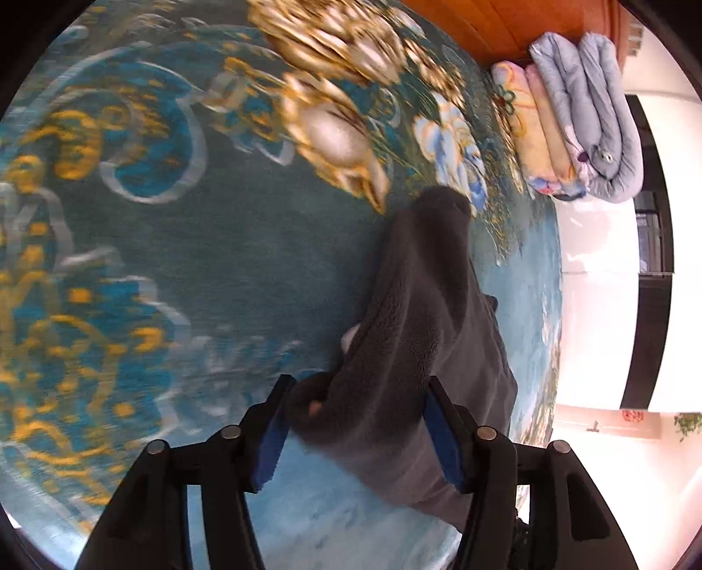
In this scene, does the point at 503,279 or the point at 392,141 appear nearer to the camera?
the point at 392,141

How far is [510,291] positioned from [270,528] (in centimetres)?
48.8

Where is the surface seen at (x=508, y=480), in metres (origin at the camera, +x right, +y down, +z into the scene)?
(0.040, 0.045, 0.051)

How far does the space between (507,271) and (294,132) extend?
41.9 centimetres

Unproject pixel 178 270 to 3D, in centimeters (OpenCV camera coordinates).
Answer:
(-8.3, -1.8, 10.7)

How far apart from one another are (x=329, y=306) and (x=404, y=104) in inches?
9.32

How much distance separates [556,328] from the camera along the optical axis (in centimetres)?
96.5

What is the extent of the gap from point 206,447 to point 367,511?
0.671ft

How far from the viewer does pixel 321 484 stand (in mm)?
162

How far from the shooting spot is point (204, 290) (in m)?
0.117

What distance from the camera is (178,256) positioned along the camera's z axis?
107 mm

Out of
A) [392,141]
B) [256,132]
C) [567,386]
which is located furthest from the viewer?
[567,386]

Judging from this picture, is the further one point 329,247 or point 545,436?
point 545,436

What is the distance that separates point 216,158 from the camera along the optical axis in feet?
0.379

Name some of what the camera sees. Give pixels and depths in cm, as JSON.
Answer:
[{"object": "teal blanket", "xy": [220, 246], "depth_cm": 12.2}, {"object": "dark grey fleece garment", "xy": [421, 307], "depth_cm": 16.5}]

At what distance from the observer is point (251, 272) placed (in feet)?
0.443

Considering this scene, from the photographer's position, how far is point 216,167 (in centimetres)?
11.6

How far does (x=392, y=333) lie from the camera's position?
15.0 centimetres
